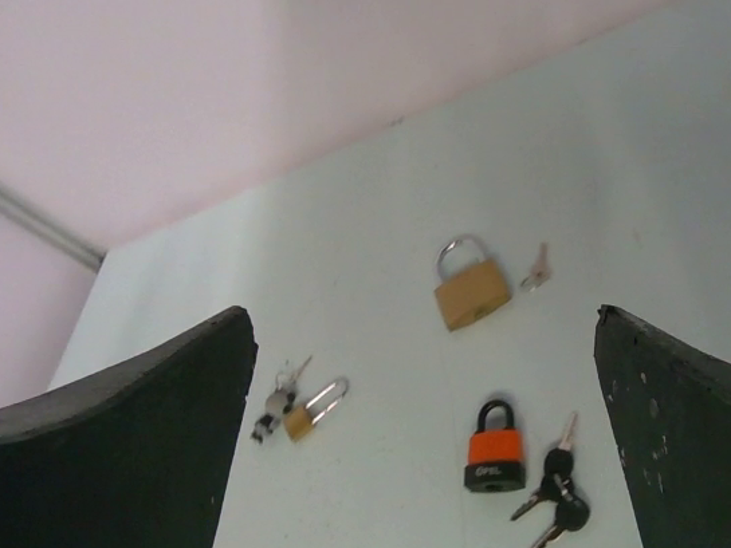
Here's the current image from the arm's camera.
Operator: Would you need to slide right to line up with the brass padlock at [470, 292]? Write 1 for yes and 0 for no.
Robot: 1
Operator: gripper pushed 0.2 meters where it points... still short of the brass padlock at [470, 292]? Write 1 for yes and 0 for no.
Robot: 1
